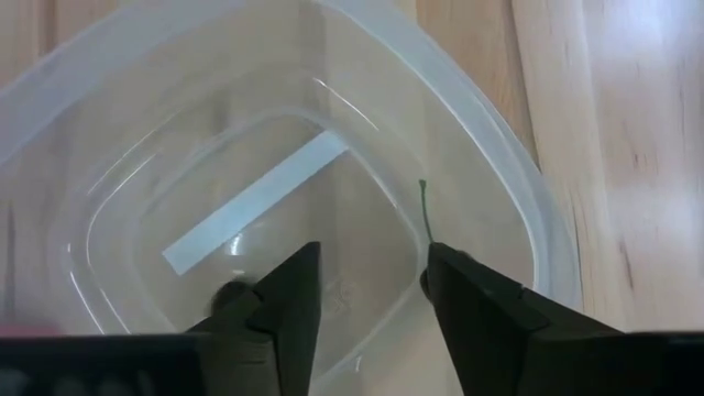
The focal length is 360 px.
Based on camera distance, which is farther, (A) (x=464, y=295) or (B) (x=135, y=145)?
(B) (x=135, y=145)

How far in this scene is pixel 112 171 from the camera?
14.6cm

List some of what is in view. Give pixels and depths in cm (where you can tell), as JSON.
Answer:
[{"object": "dark ball", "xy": [230, 296]}, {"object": "tupperware", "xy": [483, 143], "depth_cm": 16.6}]

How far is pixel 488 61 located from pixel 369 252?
0.108 m

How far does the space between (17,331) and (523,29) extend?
0.838ft

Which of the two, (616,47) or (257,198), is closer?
(257,198)

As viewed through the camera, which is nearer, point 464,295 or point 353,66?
point 464,295

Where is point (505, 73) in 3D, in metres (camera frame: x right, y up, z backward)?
(0.075, 0.060, -0.172)

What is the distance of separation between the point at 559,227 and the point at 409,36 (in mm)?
114

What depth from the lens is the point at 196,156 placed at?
0.491 ft

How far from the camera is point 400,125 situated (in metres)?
0.161

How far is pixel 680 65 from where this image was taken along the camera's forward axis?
0.601ft

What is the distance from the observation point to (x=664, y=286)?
0.170m

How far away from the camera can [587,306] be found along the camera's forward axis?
0.164 meters

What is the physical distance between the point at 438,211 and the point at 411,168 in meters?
0.022

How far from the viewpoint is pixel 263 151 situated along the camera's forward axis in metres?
0.152

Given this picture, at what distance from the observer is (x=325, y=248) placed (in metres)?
0.150

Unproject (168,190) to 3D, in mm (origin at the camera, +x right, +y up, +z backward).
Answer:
(-75, 3, -147)
